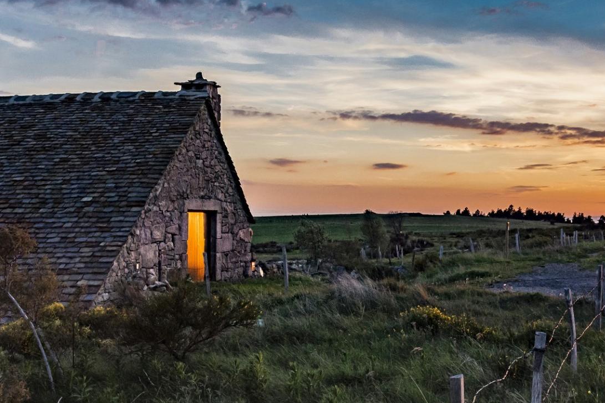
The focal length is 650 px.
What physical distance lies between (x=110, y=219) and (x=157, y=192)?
5.26 feet

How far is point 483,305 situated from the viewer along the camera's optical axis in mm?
13183

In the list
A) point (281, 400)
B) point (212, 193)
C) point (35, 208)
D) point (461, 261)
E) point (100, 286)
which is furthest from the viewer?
point (461, 261)

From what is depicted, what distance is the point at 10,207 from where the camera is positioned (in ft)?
54.8

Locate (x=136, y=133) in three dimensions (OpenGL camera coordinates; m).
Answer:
(-4.63, 1.90, -18.54)

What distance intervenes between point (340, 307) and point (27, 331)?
19.4 feet

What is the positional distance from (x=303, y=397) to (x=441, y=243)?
4878 centimetres

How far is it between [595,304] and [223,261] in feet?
38.6

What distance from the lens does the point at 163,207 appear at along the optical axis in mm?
17159

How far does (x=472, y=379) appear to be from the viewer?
7.44 m

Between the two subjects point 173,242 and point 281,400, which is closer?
point 281,400

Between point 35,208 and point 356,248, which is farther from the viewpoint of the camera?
point 356,248

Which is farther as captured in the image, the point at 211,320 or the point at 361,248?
the point at 361,248

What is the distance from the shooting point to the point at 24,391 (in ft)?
20.8

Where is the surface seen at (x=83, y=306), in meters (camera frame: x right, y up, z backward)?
(-2.95, -1.43, -8.96)

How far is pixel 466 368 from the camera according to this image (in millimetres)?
7725

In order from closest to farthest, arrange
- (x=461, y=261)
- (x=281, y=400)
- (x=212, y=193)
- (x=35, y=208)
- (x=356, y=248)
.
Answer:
(x=281, y=400) < (x=35, y=208) < (x=212, y=193) < (x=461, y=261) < (x=356, y=248)

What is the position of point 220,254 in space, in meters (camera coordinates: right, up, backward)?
(-2.54, -1.67, -20.42)

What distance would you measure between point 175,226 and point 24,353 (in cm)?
970

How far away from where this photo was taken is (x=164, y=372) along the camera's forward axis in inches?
325

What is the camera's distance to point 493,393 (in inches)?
268

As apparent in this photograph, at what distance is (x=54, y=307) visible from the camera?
339 inches

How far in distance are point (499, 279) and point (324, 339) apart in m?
11.6
